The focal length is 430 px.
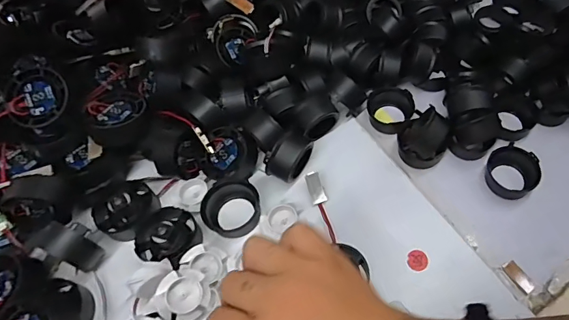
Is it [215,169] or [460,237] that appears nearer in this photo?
[460,237]

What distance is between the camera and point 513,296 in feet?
1.174

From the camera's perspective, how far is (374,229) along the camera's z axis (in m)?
0.411

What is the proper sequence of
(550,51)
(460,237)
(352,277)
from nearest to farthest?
(352,277), (460,237), (550,51)

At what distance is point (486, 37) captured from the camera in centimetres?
48.2

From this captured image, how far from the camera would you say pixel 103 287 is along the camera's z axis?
417 mm

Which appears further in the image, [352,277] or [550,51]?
[550,51]

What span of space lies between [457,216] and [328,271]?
0.632 feet

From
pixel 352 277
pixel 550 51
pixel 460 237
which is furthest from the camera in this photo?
pixel 550 51

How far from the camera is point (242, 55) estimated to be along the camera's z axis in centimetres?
46.4

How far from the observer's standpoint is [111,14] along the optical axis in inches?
18.85

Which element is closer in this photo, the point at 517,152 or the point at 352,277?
the point at 352,277

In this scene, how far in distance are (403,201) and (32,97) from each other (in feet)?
1.141

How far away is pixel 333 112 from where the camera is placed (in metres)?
0.445

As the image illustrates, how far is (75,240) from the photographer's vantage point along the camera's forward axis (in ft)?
1.313

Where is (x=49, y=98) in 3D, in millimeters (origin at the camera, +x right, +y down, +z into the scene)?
(-200, -55, 413)

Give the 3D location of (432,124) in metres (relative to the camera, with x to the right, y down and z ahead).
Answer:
(0.145, -0.034, 0.396)

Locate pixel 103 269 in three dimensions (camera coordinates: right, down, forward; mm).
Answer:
(-156, 97, 427)

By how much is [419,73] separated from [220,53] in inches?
8.86

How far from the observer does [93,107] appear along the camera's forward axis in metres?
0.432

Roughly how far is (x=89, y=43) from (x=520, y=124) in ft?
1.581

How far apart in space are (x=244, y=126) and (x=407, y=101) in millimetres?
183

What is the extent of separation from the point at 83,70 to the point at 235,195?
195 millimetres
